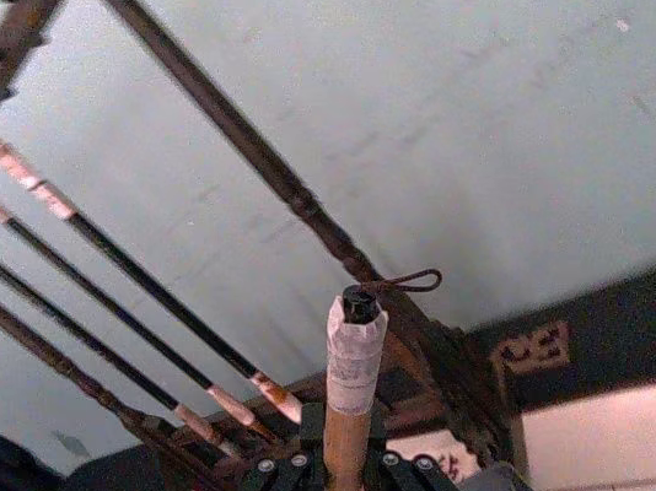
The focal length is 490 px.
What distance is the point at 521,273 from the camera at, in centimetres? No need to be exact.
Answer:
36 centimetres
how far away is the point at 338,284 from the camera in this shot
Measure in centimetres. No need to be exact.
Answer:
41 centimetres
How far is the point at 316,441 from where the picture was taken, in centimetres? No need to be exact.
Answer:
15 centimetres
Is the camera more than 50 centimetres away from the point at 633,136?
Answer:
No
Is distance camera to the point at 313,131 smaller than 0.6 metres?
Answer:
Yes
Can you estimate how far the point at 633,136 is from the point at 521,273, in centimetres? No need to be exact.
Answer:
12 centimetres
